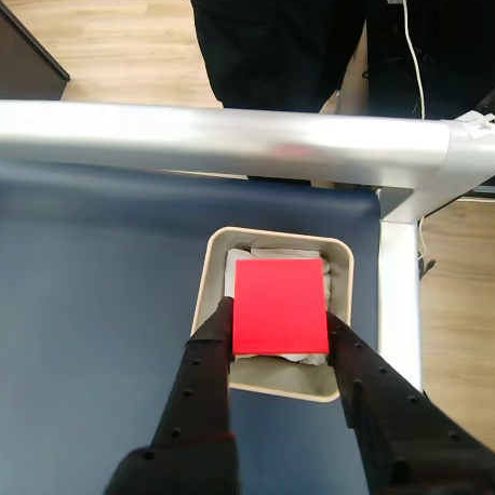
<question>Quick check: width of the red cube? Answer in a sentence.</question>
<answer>The red cube is roughly 38 millimeters across.</answer>
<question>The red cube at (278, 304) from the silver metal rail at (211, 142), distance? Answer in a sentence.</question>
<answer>The 3D distance between the red cube and the silver metal rail comes to 89 millimeters.</answer>
